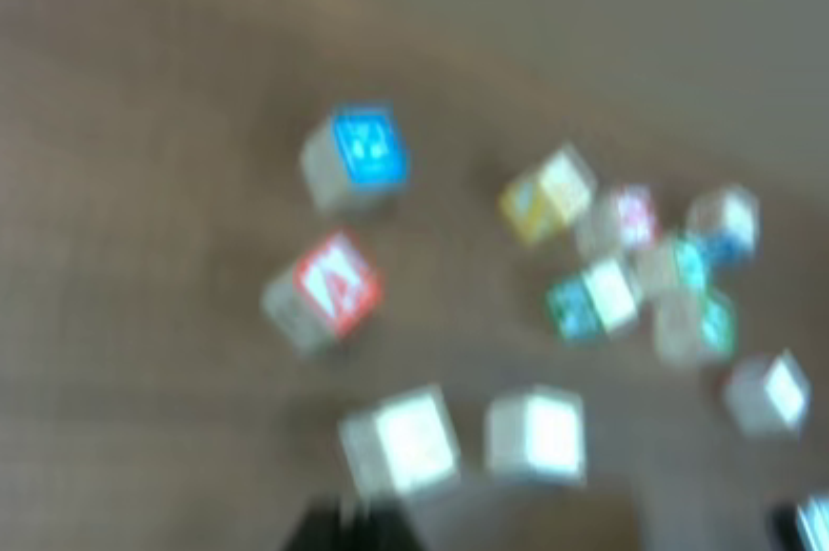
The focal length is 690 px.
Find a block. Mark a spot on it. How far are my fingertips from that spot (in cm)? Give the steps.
Where the fingertips would meet: at (354, 535), depth ~ 9.5 cm
Block: at (352, 158), depth ~ 27.7 cm
Forward = object depth - fingertip depth = 27.7 - 9.5 = 18.2 cm
Right of the fingertips ~ -0.3 cm
Down from the fingertips ~ -8.8 cm
Distance = sqrt(forward**2 + right**2 + down**2) = sqrt(18.2**2 + (-0.3)**2 + (-8.8)**2) = 20.2 cm
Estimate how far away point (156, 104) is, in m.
0.275
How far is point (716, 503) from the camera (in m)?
0.378
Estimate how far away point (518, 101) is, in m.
0.399
